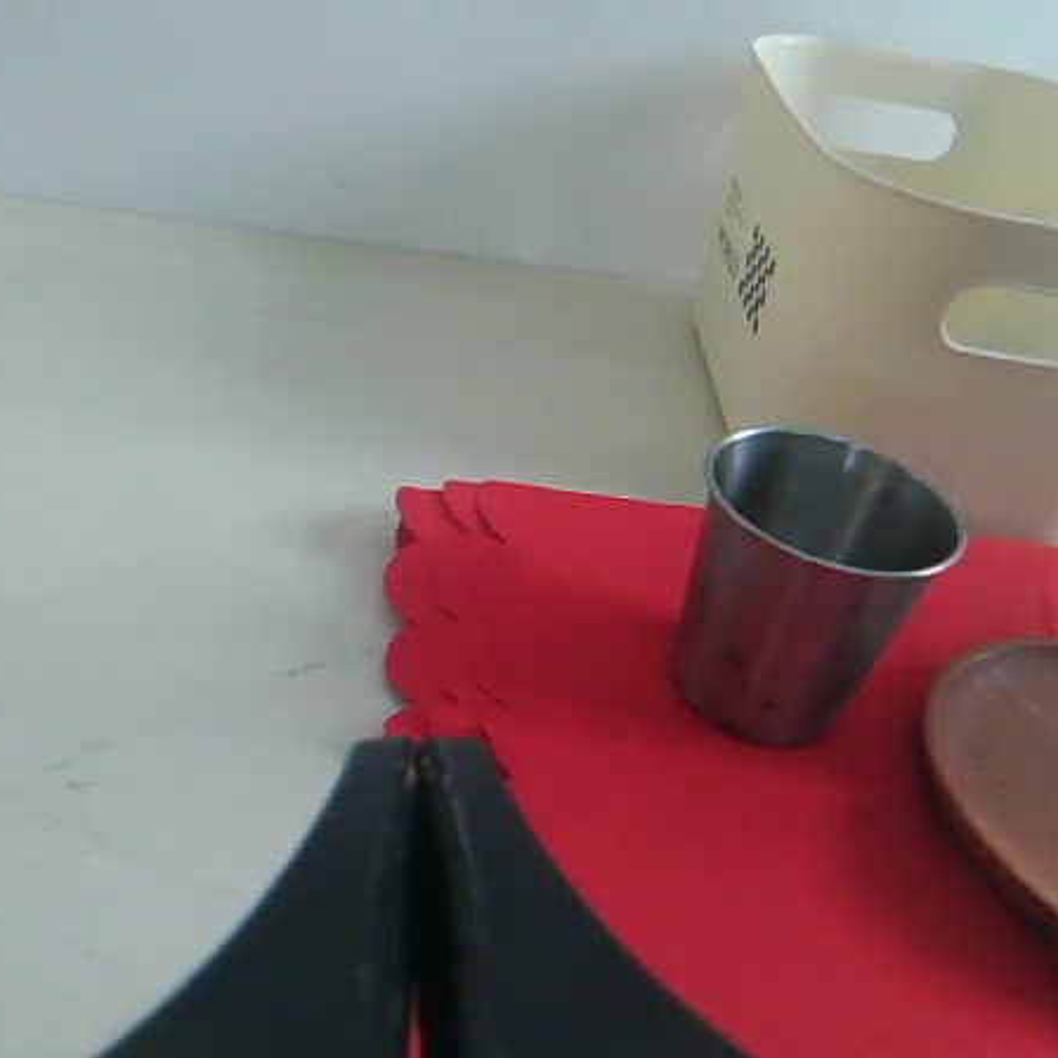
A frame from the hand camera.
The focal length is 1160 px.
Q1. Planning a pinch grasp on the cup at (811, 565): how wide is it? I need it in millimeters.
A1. approximately 62 millimeters

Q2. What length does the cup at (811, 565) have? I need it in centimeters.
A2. approximately 9.5 centimeters

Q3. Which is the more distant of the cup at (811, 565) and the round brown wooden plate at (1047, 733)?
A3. the round brown wooden plate

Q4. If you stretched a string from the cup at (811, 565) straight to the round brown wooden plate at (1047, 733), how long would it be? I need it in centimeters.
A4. approximately 11.9 centimeters

